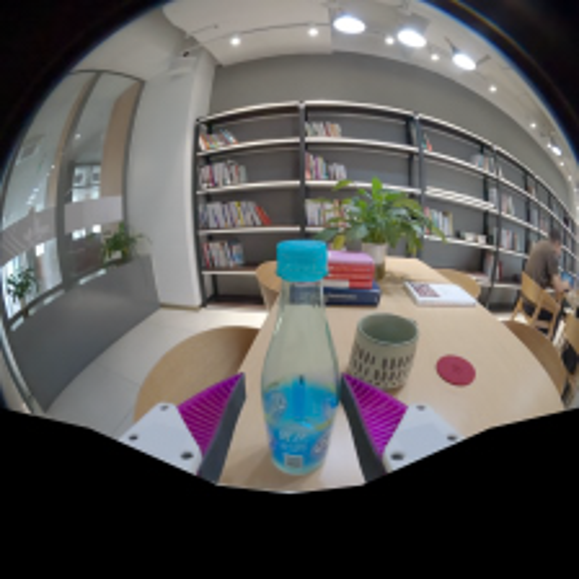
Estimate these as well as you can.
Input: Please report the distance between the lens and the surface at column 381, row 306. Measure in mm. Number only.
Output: 572
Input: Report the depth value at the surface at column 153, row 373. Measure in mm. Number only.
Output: 342
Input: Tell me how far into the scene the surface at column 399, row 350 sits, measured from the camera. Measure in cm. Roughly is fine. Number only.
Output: 26
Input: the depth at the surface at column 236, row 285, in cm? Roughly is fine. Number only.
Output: 258
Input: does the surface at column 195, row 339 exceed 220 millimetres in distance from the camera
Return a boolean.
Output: true
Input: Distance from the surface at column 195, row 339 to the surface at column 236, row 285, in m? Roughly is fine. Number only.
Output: 2.14
